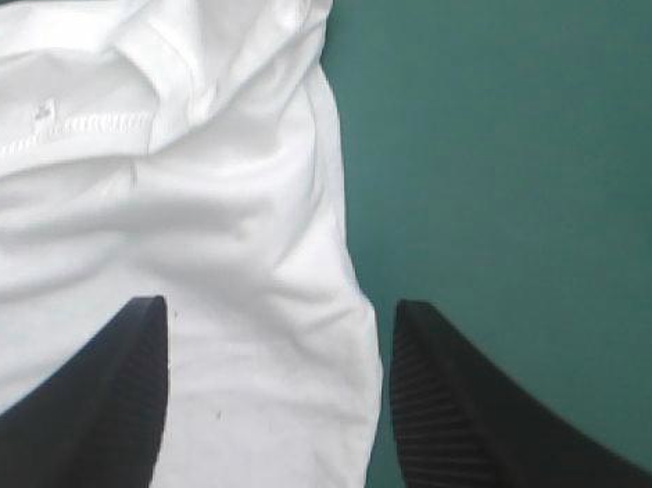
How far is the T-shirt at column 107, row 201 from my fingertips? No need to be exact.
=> approximately 22 centimetres
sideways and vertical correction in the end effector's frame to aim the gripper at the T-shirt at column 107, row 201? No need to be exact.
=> left: 8 centimetres / down: 6 centimetres
